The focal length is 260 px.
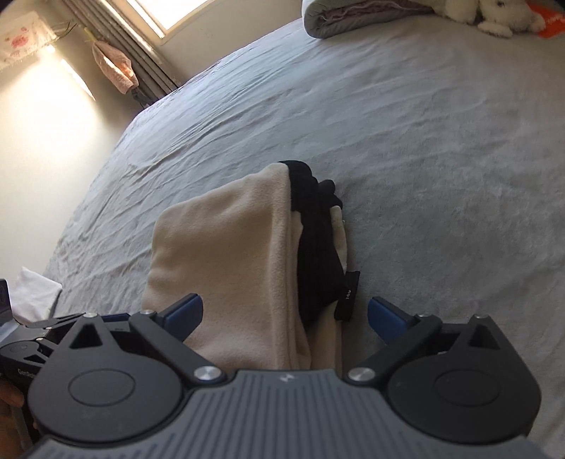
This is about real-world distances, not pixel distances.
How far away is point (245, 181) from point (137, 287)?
0.805 ft

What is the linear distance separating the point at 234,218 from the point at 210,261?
37 millimetres

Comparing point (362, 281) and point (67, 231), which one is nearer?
point (362, 281)

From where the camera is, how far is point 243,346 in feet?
0.470

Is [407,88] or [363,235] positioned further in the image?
[407,88]

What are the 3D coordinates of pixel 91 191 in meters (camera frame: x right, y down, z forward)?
(-0.958, -0.211, 1.029)

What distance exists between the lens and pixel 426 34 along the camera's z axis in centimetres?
33.2

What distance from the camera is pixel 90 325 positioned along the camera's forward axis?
68 mm

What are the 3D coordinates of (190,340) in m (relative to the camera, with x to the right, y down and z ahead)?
(-0.067, 0.075, 0.166)

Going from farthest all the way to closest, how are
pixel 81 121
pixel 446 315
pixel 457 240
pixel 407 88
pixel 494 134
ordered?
1. pixel 81 121
2. pixel 407 88
3. pixel 494 134
4. pixel 457 240
5. pixel 446 315

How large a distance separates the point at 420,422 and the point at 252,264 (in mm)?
139

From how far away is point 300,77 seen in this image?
45.3 centimetres

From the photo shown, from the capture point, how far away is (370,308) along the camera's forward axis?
0.121m

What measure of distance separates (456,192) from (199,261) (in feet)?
0.673

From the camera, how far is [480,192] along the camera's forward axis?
0.157 metres

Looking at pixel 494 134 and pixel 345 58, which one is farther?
pixel 345 58

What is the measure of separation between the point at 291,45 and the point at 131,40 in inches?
86.57

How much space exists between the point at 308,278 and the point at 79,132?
250.5cm

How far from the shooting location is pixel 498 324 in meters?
0.108

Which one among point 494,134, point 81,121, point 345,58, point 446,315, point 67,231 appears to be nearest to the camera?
point 446,315

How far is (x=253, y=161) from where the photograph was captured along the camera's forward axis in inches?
13.54

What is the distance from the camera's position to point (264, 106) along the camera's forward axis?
45.0cm

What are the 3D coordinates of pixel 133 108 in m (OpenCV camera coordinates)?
(-1.600, -1.329, 2.198)
